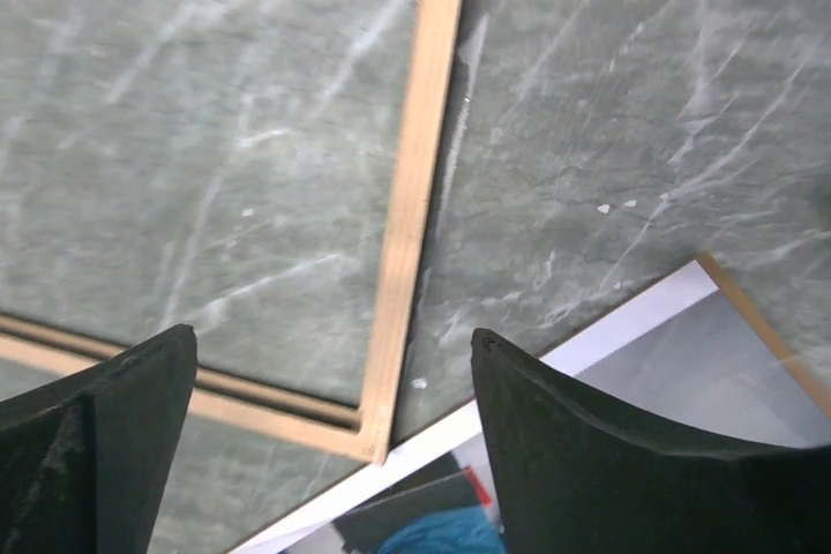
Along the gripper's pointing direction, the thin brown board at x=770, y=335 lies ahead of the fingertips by 3.5 centimeters.
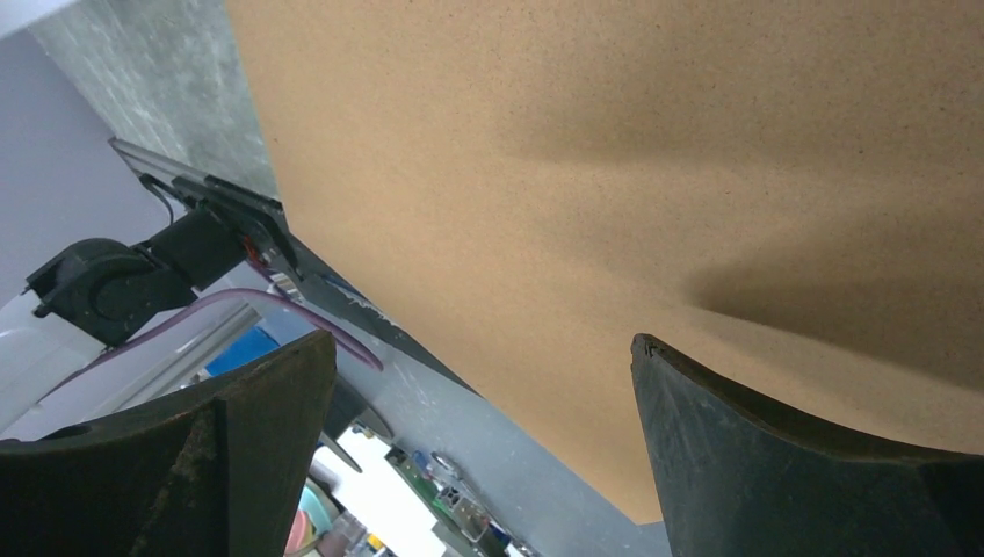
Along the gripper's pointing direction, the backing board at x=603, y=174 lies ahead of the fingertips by 3.5 centimeters.
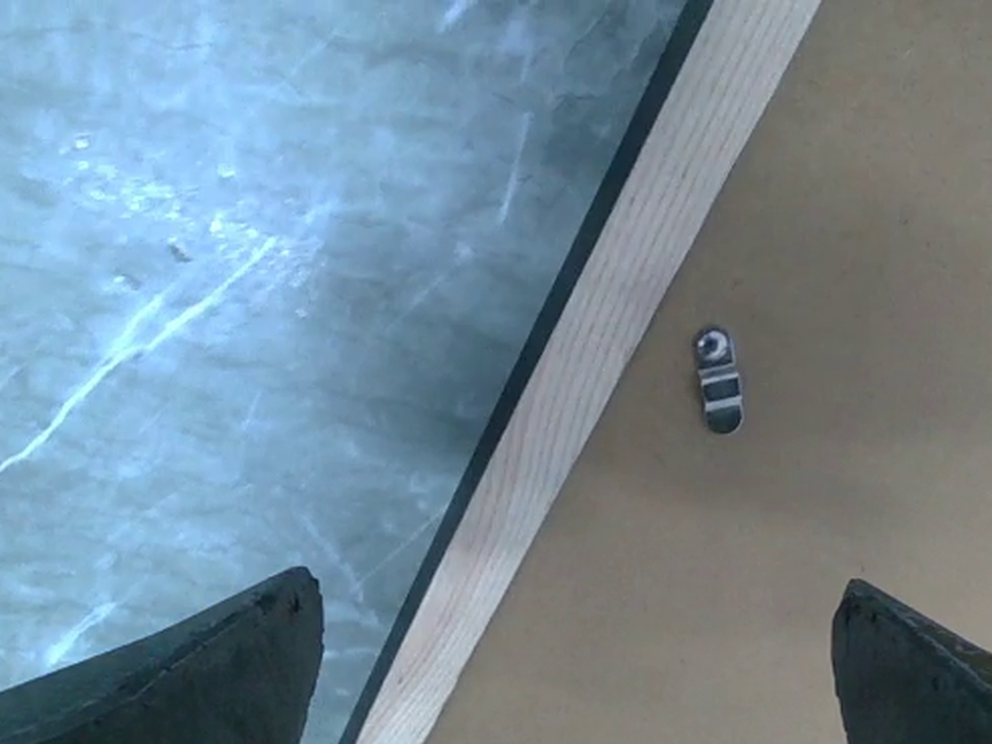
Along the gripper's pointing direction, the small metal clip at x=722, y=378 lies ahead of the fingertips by 5.4 centimeters.
